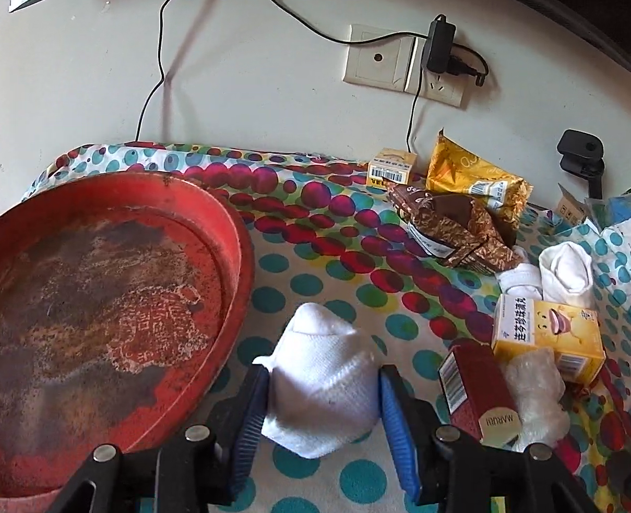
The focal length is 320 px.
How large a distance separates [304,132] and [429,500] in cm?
45.0

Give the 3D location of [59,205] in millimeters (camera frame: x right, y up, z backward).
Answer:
(-282, 64, -267)

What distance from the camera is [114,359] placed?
0.543ft

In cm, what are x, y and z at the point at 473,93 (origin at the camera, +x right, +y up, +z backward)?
(22.2, 24.0, -37.7)

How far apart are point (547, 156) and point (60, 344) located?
0.659 metres

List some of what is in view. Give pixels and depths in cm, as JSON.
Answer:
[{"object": "worn red round tray", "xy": [67, 312], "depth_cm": 18.6}, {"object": "charger", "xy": [440, 51], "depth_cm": 30.6}, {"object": "rolled white sock", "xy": [322, 380], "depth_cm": 9.9}, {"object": "dark red box", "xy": [481, 398], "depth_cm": 14.2}, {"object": "small yellow box", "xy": [390, 169], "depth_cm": 36.2}]

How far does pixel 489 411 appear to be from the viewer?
136 mm

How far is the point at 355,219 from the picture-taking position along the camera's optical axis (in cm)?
32.4

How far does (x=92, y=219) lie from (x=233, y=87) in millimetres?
258

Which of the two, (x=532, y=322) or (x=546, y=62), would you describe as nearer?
(x=532, y=322)

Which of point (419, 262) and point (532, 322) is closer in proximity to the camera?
point (532, 322)

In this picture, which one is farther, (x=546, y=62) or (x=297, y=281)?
(x=546, y=62)

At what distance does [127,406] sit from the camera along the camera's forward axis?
0.143 metres

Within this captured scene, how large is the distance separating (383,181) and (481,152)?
0.199 meters

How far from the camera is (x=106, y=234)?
26.4 centimetres

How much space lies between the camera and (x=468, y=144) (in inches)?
16.79

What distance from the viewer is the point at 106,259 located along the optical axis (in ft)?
0.775

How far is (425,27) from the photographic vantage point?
32.8cm
